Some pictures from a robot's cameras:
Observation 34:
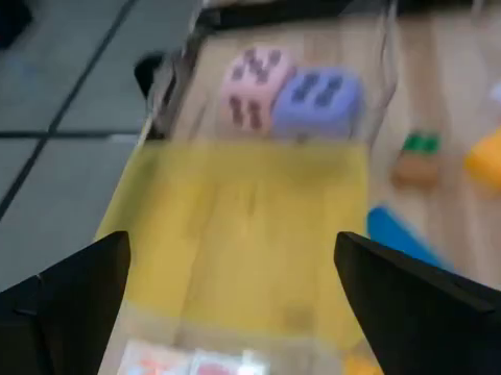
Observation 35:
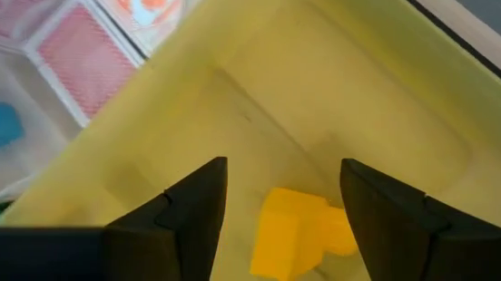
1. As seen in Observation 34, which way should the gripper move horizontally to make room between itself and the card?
Right.
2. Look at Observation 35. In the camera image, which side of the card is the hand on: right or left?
Right.
